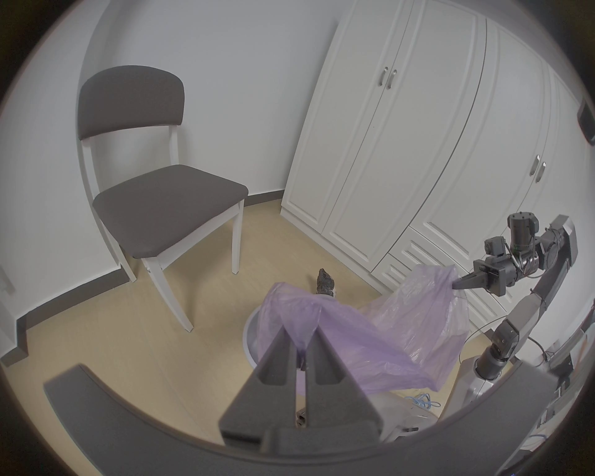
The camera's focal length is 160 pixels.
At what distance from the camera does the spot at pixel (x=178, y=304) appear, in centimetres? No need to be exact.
It's 37 cm away.
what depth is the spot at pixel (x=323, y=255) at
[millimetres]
Depth: 1041 mm.
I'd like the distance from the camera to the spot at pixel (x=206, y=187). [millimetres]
Approximately 427 mm.
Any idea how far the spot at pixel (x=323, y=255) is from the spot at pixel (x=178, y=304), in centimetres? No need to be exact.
It comes to 85 cm.
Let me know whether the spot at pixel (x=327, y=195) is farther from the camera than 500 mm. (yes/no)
Yes
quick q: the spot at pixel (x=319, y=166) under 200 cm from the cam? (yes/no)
Yes
